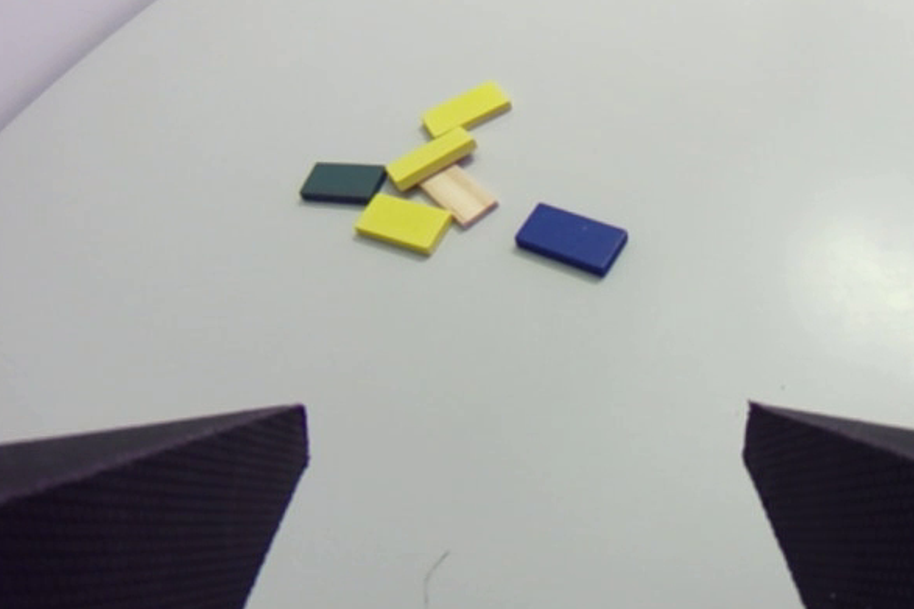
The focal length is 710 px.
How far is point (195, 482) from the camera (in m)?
0.07
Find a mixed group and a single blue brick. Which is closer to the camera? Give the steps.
Mixed group: pixel (418, 176), depth ≈ 32.1 cm
Single blue brick: pixel (569, 240), depth ≈ 28.3 cm
Depths: 28.3 < 32.1
Closer: single blue brick
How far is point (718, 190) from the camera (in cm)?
29.1
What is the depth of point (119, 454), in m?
0.06
